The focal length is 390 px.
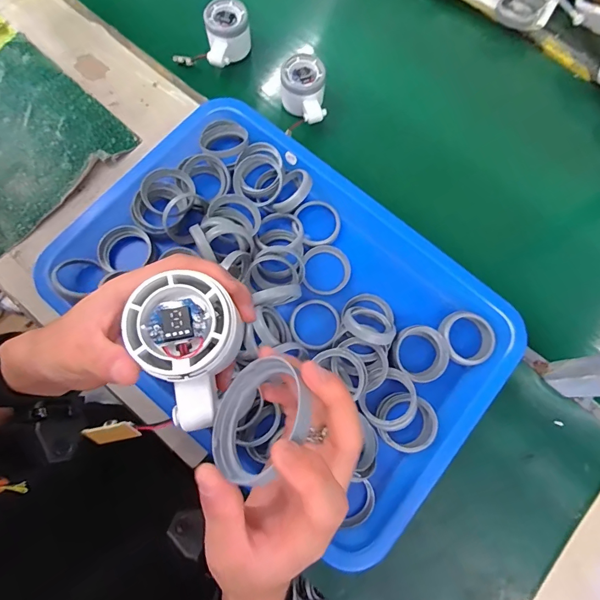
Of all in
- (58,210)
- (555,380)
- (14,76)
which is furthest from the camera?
(14,76)

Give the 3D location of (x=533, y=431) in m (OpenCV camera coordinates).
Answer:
(0.265, 0.150, 0.448)

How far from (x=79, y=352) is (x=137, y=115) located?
1.417 feet

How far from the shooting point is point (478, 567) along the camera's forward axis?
40.4 centimetres

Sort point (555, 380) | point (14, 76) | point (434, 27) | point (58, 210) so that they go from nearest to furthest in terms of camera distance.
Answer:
point (555, 380) → point (58, 210) → point (14, 76) → point (434, 27)

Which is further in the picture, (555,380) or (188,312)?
(555,380)

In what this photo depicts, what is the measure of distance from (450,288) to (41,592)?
45.2 centimetres

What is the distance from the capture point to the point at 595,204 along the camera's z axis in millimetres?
722

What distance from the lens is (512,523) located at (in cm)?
41.5

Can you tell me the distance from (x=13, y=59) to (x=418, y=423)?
0.71 m

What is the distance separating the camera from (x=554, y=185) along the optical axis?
0.75 metres

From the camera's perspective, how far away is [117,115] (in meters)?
0.53

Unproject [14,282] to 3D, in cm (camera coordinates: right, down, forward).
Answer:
(-34.1, -2.1, 46.9)

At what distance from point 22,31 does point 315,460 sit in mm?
714

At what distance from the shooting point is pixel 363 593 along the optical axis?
15.63 inches

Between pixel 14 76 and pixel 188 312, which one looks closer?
pixel 188 312

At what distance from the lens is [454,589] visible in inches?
15.68

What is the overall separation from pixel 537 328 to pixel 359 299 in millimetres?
607

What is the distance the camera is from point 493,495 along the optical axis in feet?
1.40

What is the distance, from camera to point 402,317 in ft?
1.59

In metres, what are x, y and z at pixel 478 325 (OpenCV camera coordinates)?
(0.206, 0.030, 0.454)

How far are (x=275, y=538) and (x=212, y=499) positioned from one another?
0.04 m

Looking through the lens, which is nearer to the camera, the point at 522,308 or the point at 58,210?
the point at 58,210
